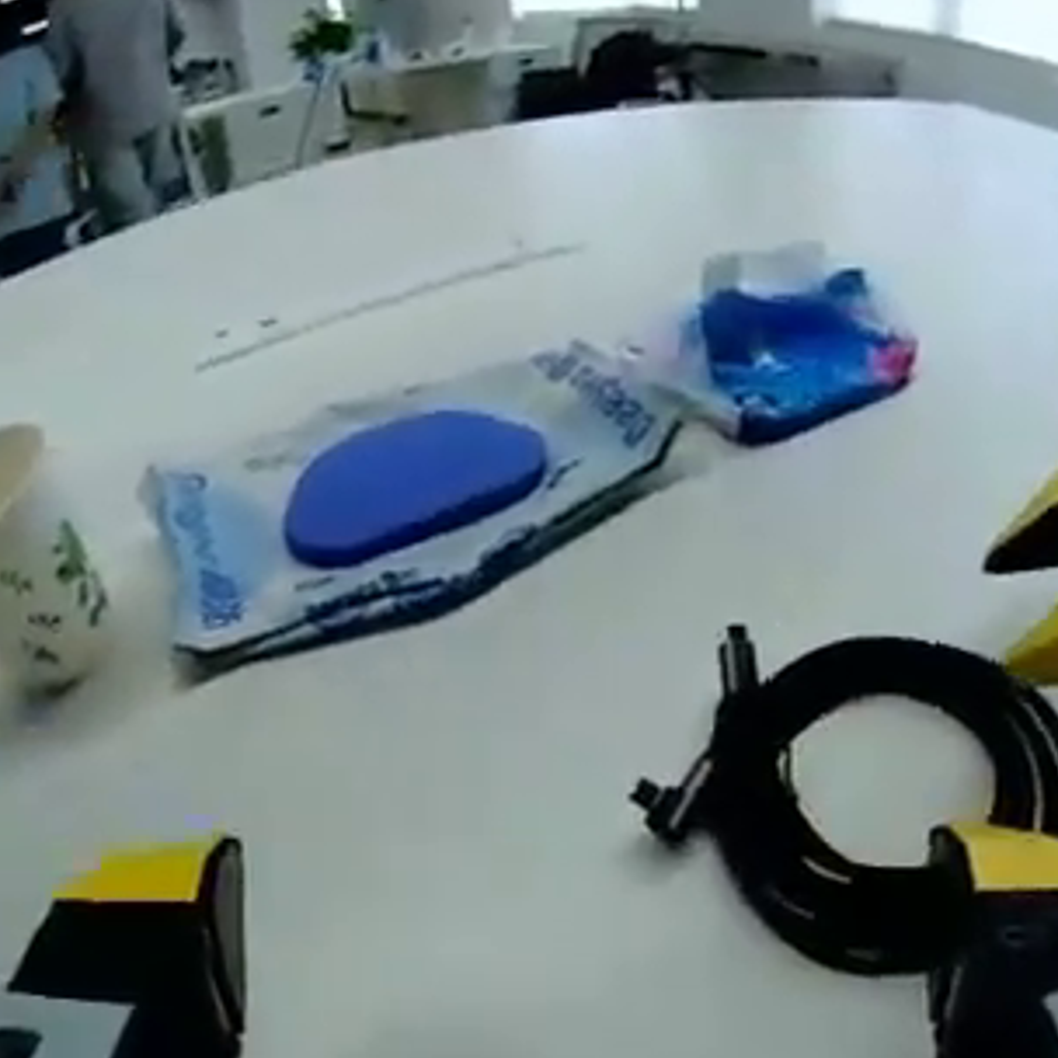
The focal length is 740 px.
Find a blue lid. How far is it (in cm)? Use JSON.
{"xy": [412, 482], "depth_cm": 28.9}
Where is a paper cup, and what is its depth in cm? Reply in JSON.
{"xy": [15, 555], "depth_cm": 19.1}
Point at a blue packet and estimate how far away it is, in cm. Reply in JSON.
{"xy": [788, 342], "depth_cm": 35.5}
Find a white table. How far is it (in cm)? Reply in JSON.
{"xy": [422, 788], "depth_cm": 19.8}
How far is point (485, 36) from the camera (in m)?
3.023
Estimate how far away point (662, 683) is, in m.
0.222
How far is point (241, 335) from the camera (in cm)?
45.4
